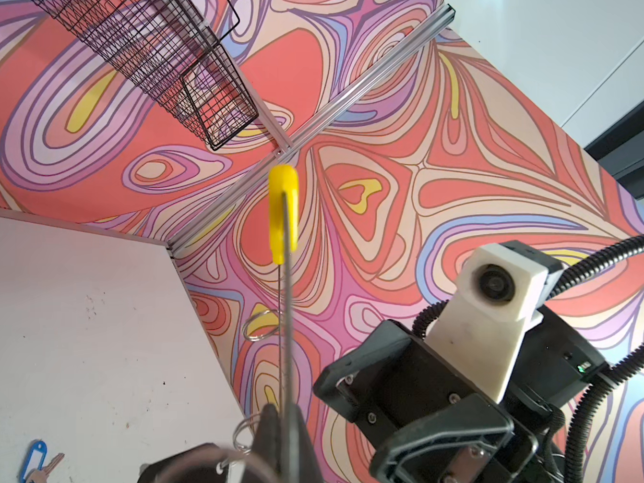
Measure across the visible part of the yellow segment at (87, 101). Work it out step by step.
Physical span ~ 11.3 cm
Edges: (69, 132), (104, 75)
Span in the image = sqrt((104 - 69)**2 + (132 - 75)**2) = 67 px
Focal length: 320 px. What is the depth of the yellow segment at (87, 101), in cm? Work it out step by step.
Depth = focal length * physical span / span in the image = 320 * 11.3 / 67 = 54.0 cm
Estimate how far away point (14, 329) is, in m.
0.470
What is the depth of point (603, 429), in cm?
61.4
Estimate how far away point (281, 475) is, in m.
0.068
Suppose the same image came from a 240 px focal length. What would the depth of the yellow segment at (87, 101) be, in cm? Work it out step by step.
Depth = focal length * physical span / span in the image = 240 * 11.3 / 67 = 40.5 cm
